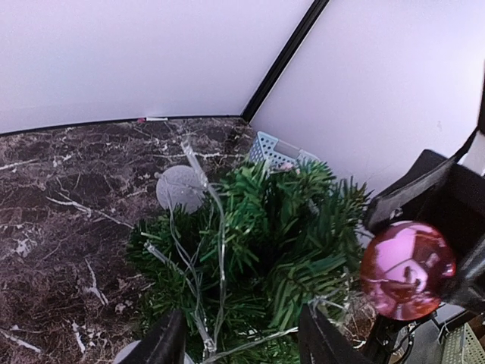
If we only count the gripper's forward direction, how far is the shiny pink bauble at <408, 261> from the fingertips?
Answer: 0.7cm
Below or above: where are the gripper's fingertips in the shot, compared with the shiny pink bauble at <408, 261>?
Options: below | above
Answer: below
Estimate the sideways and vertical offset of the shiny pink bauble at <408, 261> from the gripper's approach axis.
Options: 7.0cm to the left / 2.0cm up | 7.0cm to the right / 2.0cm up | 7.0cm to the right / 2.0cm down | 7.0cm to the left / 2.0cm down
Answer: 7.0cm to the right / 2.0cm up
